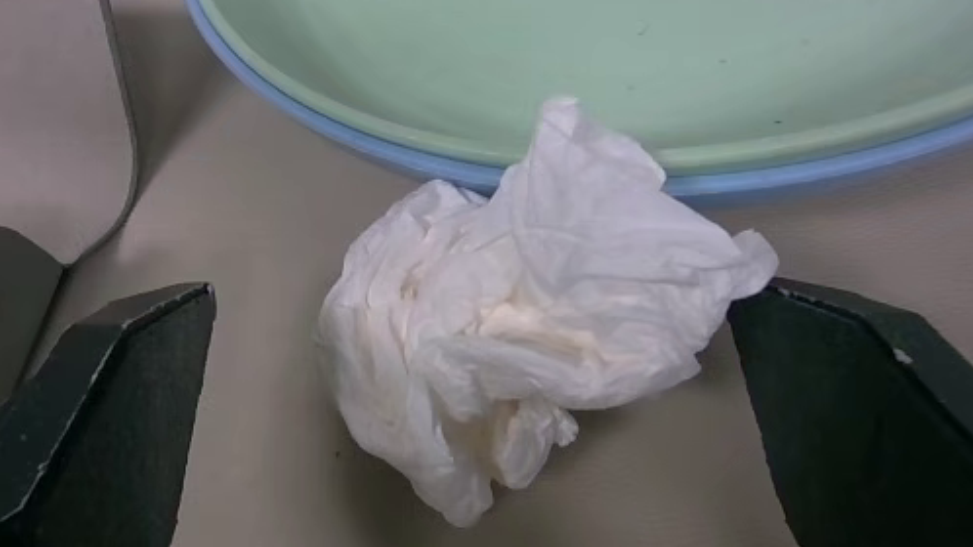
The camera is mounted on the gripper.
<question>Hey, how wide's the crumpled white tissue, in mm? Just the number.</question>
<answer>34</answer>
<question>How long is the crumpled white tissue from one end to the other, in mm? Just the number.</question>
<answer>51</answer>
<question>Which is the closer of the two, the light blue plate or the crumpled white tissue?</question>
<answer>crumpled white tissue</answer>
